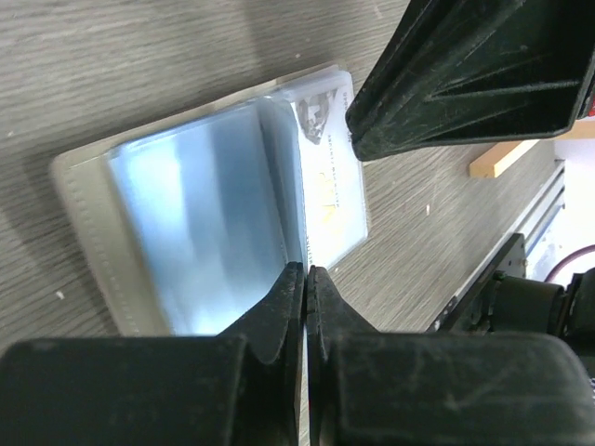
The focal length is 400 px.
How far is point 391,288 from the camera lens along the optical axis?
0.283m

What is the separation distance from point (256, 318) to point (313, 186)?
112mm

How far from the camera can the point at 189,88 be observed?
162 millimetres

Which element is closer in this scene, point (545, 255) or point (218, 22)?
point (218, 22)

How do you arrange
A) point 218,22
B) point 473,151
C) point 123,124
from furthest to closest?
point 473,151 → point 218,22 → point 123,124

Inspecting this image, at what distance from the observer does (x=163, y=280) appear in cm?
15.1

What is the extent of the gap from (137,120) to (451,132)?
120 millimetres

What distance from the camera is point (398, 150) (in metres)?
0.160

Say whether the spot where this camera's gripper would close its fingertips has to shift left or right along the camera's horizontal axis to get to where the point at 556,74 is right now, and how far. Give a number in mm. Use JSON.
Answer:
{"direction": "right", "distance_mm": 83}

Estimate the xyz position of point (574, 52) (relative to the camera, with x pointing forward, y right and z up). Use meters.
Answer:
(0.121, 0.086, 0.053)

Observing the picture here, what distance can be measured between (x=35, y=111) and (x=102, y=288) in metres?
0.062

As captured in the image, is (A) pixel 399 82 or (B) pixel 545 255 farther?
(B) pixel 545 255

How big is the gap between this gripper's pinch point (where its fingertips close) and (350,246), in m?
0.084

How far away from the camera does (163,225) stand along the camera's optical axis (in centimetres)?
14.8

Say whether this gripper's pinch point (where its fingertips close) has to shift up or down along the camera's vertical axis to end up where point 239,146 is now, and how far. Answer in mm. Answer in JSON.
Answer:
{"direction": "up", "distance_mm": 50}

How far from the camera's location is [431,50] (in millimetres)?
129

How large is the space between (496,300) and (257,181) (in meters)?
0.307

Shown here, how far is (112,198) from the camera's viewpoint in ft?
0.459

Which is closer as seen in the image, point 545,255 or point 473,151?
point 473,151

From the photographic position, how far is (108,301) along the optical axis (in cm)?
14.5

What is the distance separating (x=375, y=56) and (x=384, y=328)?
18.1 centimetres

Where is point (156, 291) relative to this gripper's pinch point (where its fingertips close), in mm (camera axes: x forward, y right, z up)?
(1, -55, -6)

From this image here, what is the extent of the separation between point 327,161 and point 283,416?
0.154 meters

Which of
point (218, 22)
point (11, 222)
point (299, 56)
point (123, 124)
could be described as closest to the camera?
point (11, 222)

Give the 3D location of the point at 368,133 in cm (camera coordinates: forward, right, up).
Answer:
(15.3, 2.7, 3.4)

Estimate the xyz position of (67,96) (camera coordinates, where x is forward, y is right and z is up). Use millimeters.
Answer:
(133, -75, 42)

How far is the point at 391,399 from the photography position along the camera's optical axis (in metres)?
0.031
